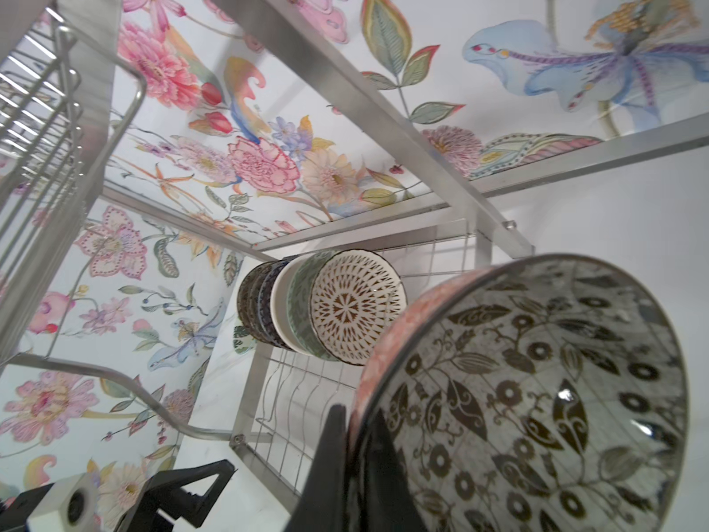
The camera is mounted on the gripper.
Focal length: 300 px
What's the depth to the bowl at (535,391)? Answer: 132 mm
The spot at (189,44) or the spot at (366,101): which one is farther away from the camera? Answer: The spot at (189,44)
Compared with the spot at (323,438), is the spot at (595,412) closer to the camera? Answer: No
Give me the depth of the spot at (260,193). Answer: 600 mm
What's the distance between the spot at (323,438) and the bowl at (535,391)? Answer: 102 mm
